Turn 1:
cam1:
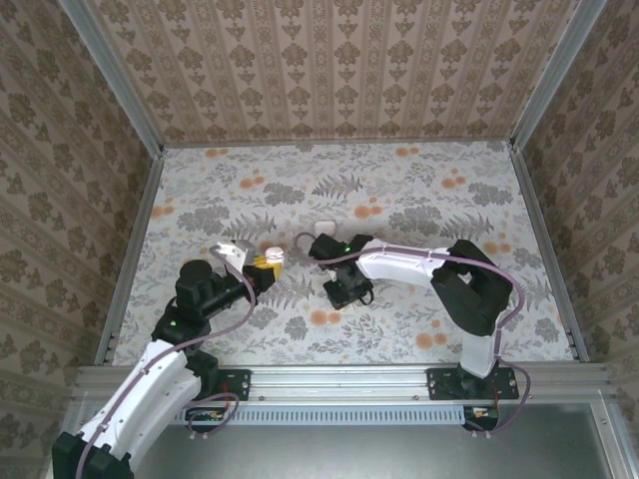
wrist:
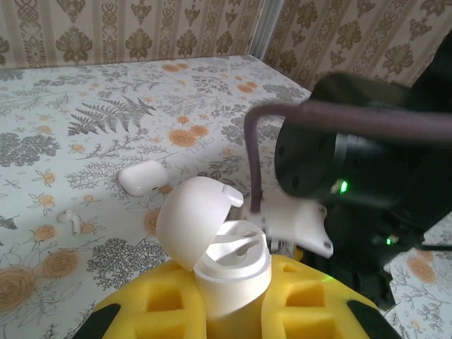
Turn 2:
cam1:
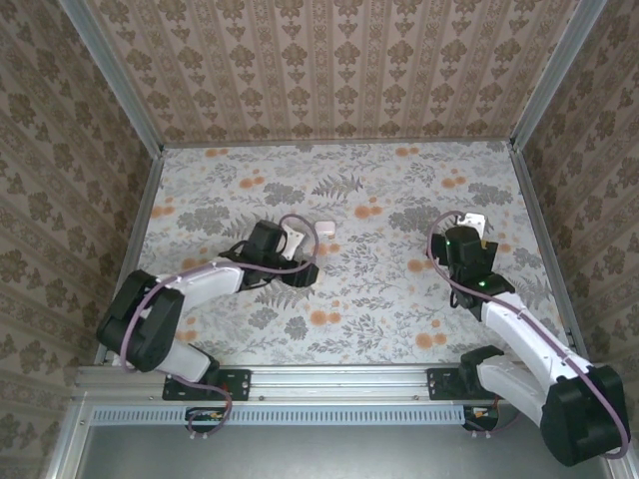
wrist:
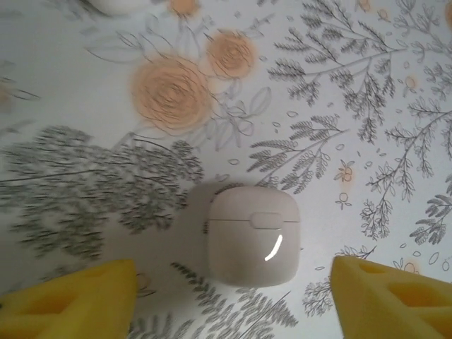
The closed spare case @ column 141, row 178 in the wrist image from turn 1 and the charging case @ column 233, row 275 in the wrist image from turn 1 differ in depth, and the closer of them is the charging case.
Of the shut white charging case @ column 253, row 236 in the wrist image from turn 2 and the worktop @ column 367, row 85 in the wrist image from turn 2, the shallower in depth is the shut white charging case.
